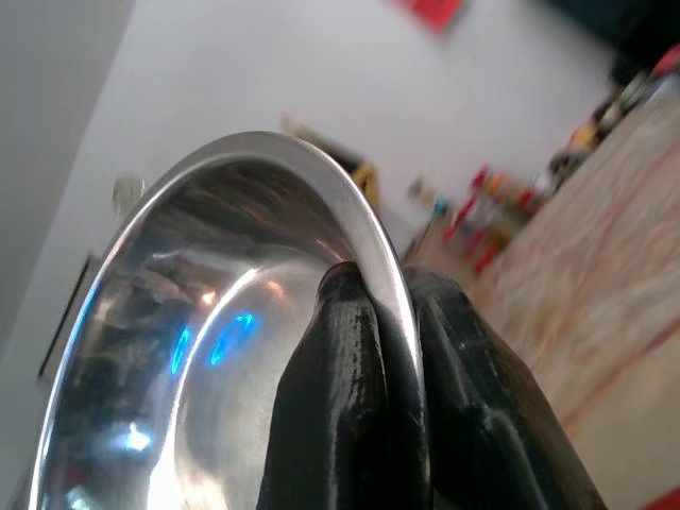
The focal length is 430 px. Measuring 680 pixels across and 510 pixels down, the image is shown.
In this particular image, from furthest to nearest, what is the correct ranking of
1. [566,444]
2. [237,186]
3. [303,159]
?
[237,186] > [303,159] > [566,444]

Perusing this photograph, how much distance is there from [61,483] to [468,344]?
0.171 meters

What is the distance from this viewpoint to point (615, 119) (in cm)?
89.1

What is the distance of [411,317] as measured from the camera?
2.81 inches

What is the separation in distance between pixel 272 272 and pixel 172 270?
0.044m

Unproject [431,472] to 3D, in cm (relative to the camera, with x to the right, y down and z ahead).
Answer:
(1.3, 3.2, 6.1)

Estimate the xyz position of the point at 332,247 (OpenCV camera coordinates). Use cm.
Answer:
(-0.2, -0.1, 12.5)

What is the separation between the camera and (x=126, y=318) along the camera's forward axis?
17.3cm

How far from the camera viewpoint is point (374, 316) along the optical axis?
0.073 metres

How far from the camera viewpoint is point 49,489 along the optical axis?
0.157 meters

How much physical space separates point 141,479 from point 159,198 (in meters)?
0.110

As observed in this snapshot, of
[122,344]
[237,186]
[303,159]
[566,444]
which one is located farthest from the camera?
[122,344]

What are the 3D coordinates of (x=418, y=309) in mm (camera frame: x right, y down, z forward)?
(13, 10, 72)

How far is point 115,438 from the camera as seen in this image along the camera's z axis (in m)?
0.171

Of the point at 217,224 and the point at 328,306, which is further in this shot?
the point at 217,224

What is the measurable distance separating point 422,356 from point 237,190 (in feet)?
0.296

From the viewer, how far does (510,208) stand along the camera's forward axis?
3.039 feet

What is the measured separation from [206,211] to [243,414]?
0.236 ft

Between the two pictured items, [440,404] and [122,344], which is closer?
[440,404]

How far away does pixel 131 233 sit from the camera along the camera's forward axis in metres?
0.167

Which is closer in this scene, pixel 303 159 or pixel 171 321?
pixel 303 159

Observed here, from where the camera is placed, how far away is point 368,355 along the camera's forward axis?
0.062 metres

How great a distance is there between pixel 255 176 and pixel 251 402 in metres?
0.077
